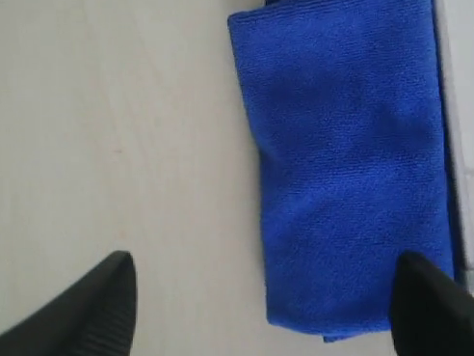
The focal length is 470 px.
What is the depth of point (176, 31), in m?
0.226
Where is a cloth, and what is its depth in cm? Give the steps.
Position in the image: (350, 140)
Edge pixels: (259, 157), (445, 136)
Apparent size = √((445 − 259)² + (157 − 136)²) = 187 px
Real size ≈ 8.0 cm
Depth = focal length × real size / apparent size = 470 × 8.0 / 187 = 20.1 cm
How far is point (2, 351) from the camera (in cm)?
7.2
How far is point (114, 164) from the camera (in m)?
0.229
